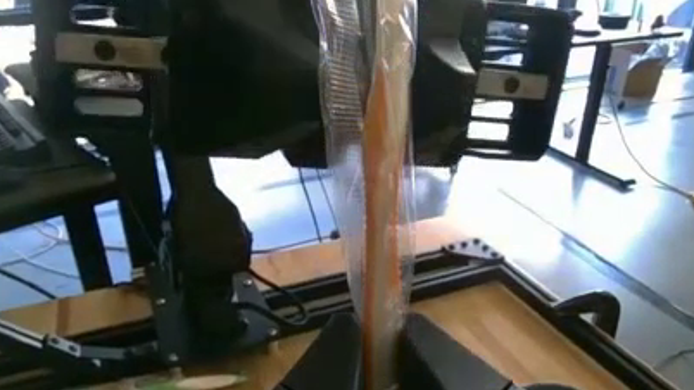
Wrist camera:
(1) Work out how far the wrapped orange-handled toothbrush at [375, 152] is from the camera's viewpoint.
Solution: 0.109 metres
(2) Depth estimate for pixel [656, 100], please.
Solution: 4.303 metres
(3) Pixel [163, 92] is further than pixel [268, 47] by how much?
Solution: 0.035 metres
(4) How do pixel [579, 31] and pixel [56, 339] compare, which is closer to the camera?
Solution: pixel [56, 339]
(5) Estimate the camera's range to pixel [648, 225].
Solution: 2.603 metres
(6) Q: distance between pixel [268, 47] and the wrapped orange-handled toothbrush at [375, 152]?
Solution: 0.063 metres
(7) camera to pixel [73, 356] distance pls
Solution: 0.528 metres
